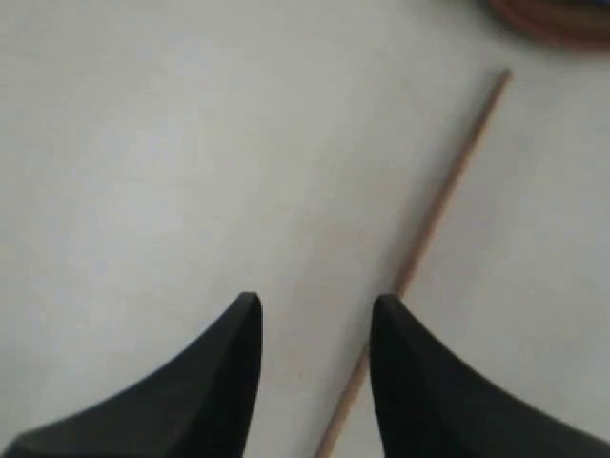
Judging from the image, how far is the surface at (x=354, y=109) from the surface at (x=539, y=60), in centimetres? roughly 8.4 cm
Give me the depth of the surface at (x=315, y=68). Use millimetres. roughly 202 mm
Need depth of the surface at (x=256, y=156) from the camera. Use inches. roughly 8.0 in
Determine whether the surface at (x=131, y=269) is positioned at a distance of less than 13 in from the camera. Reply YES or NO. YES
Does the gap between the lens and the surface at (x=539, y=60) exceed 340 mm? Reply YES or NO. NO
